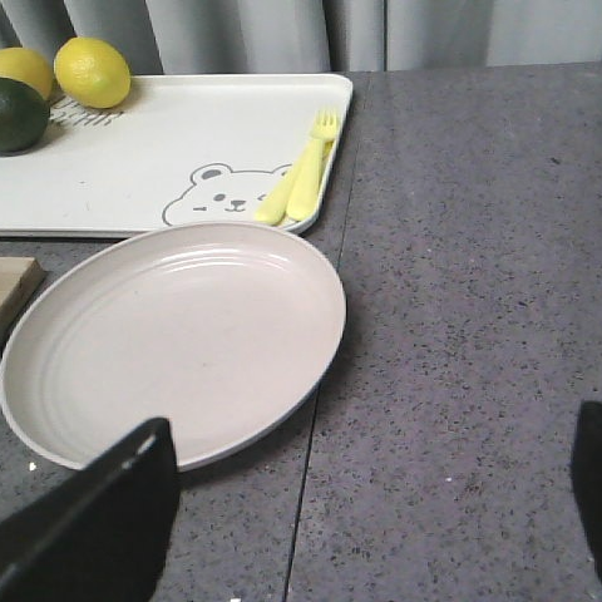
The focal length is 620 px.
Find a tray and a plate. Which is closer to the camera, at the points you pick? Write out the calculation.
Tray: pixel (191, 141), depth ≈ 58.1 cm
Plate: pixel (205, 326), depth ≈ 40.0 cm
Depths: 40.0 < 58.1
Closer: plate
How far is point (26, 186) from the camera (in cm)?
54.0
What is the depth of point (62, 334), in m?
0.392
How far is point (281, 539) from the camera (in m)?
0.291
